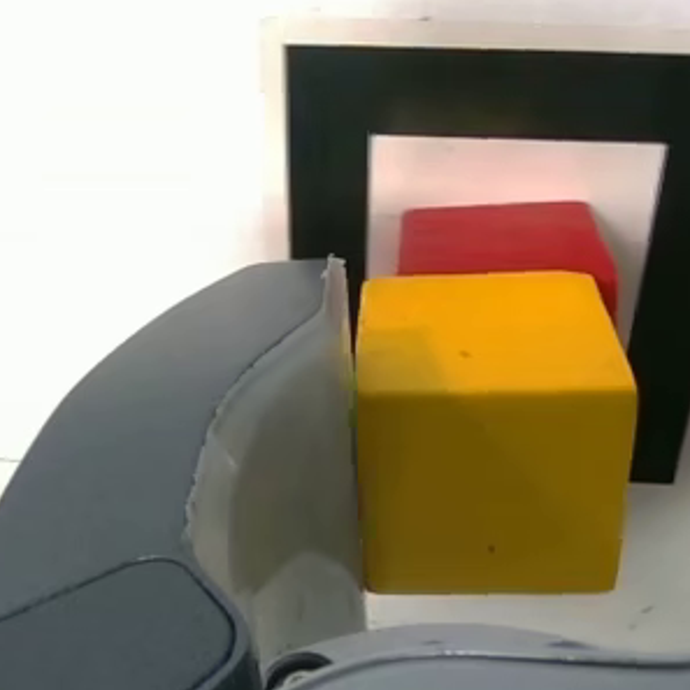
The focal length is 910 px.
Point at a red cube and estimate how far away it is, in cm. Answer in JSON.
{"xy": [521, 235], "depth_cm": 18.5}
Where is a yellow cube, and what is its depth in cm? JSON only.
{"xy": [496, 405], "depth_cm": 12.9}
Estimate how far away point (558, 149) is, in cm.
19.0
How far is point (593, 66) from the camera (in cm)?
18.1
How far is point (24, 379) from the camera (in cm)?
23.1
